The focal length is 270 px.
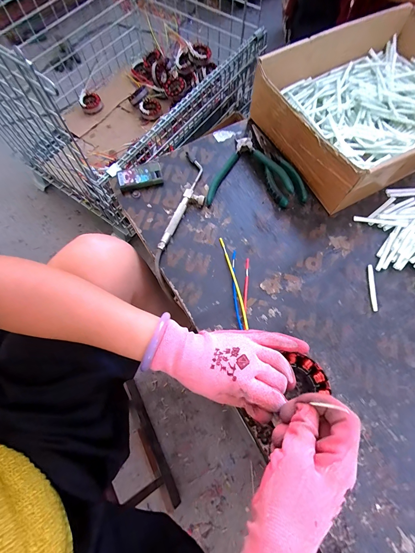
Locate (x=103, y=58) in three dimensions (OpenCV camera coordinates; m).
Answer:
(-0.444, -0.928, 1.142)

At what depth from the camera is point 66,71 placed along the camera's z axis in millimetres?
1255

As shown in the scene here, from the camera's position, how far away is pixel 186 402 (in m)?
0.842

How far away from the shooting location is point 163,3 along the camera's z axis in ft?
3.977

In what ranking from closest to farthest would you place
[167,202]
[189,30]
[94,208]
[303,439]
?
[303,439]
[167,202]
[94,208]
[189,30]

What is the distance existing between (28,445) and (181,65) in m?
1.288

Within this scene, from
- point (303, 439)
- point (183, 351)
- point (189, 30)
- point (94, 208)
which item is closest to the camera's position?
point (303, 439)

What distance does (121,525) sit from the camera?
0.365 meters

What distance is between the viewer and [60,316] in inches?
10.68

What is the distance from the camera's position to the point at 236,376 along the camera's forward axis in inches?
10.53

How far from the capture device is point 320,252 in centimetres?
38.8

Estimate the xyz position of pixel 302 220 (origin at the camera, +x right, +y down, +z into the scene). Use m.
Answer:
(0.143, -0.084, 0.404)

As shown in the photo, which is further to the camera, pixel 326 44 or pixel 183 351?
pixel 326 44

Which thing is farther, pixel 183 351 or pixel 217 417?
pixel 217 417

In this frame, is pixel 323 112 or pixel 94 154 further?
pixel 94 154

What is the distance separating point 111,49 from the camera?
1179 millimetres

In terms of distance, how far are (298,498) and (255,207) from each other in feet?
1.129

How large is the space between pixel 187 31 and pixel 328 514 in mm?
1513

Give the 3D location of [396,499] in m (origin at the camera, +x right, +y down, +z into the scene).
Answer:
(0.201, 0.238, 0.286)

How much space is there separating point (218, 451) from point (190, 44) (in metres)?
1.412

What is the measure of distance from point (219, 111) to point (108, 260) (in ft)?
2.694

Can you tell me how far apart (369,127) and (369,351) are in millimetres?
366

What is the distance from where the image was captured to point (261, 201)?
41.5 centimetres
